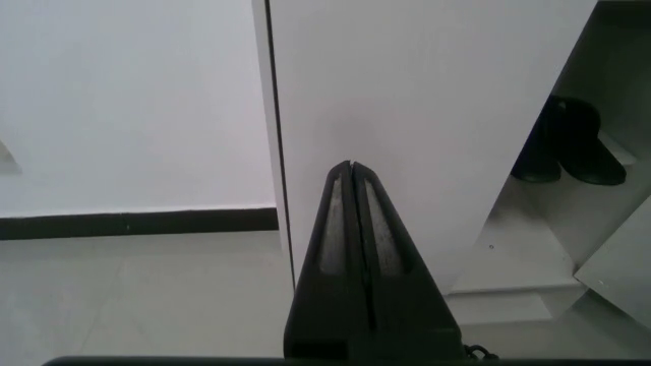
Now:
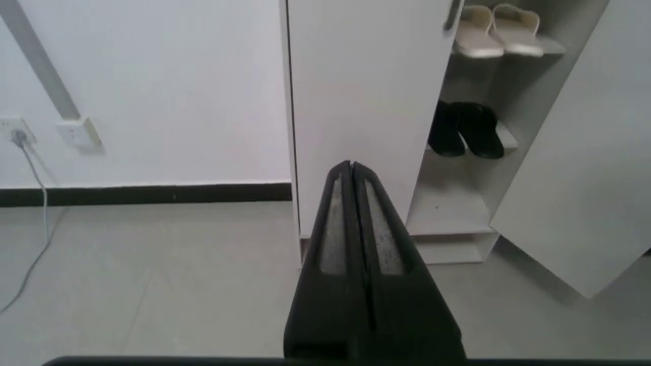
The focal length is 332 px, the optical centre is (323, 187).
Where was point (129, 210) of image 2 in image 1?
[66, 246]
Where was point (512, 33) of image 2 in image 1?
out of view
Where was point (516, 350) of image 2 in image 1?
out of view
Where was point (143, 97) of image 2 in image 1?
[59, 91]
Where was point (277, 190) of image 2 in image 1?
[264, 218]
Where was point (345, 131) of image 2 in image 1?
[365, 145]
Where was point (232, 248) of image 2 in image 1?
[200, 303]
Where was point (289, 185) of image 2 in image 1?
[280, 211]
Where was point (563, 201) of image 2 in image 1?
out of view
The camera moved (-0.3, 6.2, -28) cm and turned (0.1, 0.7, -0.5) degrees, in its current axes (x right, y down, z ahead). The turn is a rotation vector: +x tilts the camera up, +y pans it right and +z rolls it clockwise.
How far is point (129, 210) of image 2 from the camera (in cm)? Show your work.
Match in image 1: (66, 246)
Lens distortion: small
Corrected for the turn = (66, 246) rotated by (-0.1, -0.7, 0.5) degrees = (59, 245)
Shift in x = 59 − 129 = -70 px
Pixels from centre = 59 − 323 = -264 px
Depth = (focal length × move right − pixels from centre × move ahead) / shift = (332 × (-0.3) − (-264) × (-28)) / (-70) = (-99.6 − 7392) / (-70) = -7491.6 / (-70) = 107.0 cm
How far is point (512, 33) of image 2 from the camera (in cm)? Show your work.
Match in image 1: out of view, so can't triangulate
Depth by eye ≈ 59.5 cm
